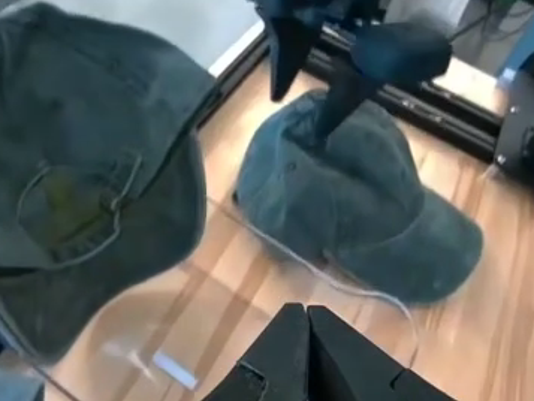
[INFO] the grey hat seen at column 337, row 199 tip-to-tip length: 0.243m.
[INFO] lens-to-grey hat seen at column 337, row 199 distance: 0.412m.
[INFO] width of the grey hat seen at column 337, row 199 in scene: 0.139m.
